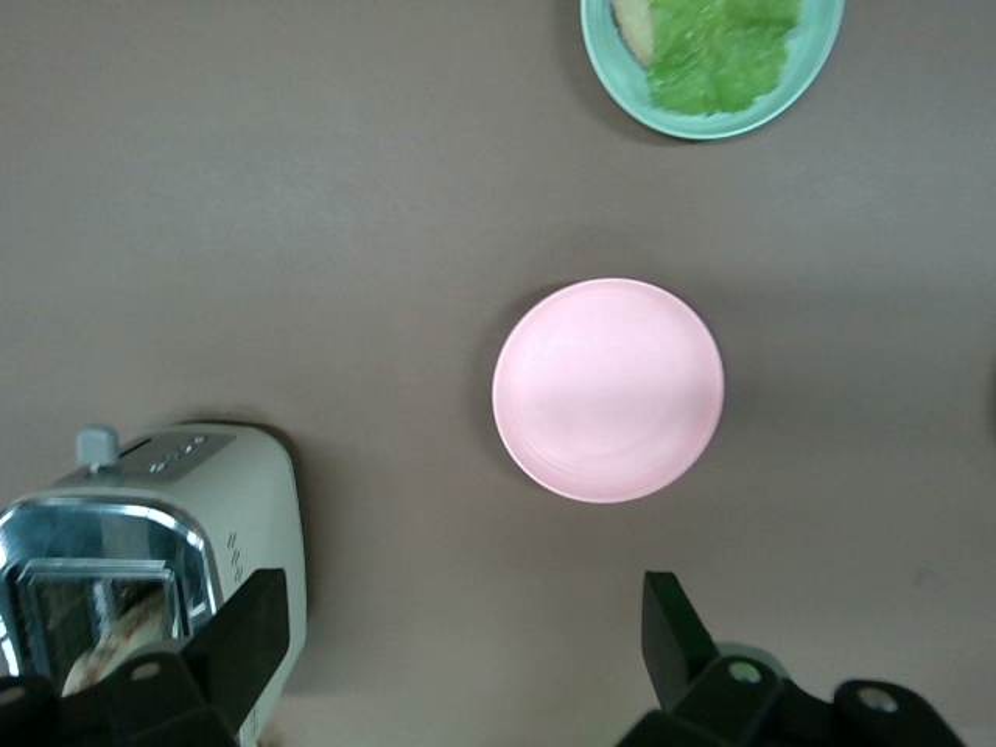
Prompt: Teleop here, how wide is the pink plate located at (607,396) so I can set the jaws?
A. 0.10 meters B. 0.20 meters C. 0.14 meters
Response: B

Prompt: Distance of the blue plate located at (620,73) from the lens?
A. 0.25 meters B. 0.47 meters
Response: B

